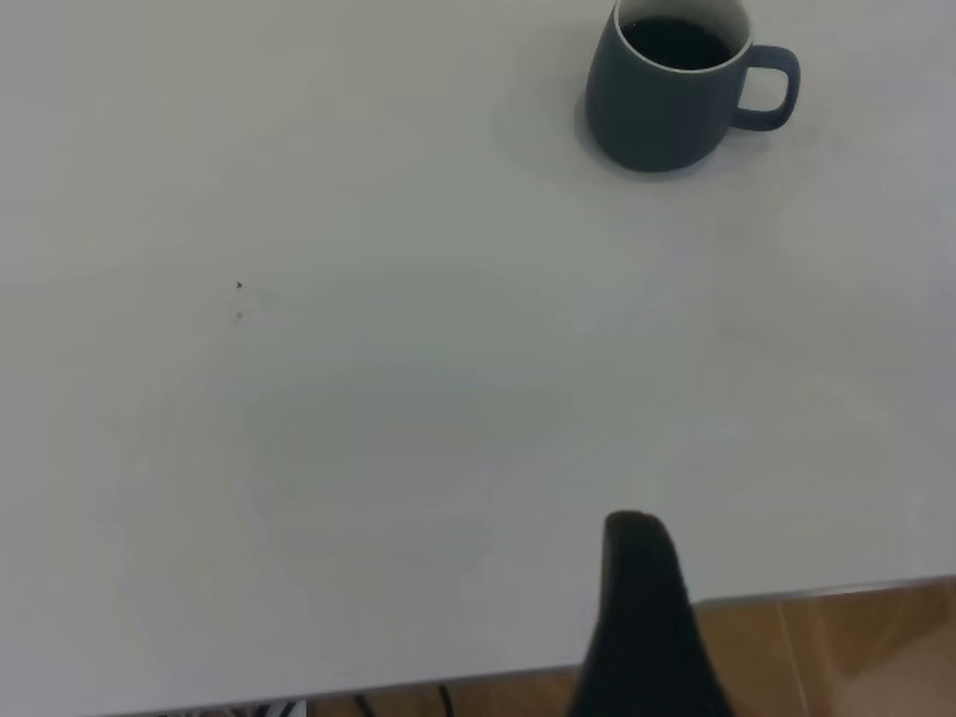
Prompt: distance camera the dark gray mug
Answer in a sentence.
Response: It's 54.1 cm away.

